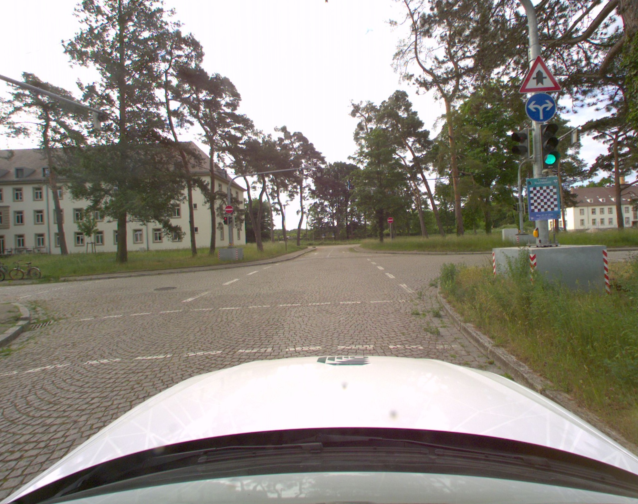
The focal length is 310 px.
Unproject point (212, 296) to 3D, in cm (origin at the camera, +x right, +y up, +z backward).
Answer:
(-304, -124, -940)

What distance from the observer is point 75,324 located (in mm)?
7346

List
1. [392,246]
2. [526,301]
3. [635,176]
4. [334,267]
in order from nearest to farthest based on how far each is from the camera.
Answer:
[526,301]
[635,176]
[334,267]
[392,246]

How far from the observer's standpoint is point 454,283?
7.13m

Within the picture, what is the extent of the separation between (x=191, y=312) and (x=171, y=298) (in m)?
2.62

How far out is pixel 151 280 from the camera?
14.8m

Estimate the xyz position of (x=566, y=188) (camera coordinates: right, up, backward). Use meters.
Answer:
(51.01, 12.81, -60.78)

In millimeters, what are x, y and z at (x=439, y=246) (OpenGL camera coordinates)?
(10481, 503, -26419)

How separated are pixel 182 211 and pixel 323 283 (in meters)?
43.2

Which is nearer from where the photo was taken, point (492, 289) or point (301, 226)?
point (492, 289)

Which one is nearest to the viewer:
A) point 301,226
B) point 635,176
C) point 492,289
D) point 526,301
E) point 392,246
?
point 526,301

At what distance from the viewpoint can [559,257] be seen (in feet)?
18.0

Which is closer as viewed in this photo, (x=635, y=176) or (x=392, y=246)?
(x=635, y=176)

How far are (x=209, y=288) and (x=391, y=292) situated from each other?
20.8 ft

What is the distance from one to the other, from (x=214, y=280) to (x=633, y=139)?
44.9 ft

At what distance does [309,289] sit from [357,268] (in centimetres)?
593

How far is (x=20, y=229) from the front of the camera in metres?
49.8

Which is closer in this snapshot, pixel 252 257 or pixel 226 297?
pixel 226 297

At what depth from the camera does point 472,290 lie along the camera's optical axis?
19.6 feet

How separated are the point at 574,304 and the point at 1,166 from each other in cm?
7524

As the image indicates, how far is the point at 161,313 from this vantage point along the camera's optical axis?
7540 mm

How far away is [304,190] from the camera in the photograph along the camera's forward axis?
54.3m

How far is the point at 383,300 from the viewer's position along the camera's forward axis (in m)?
7.34
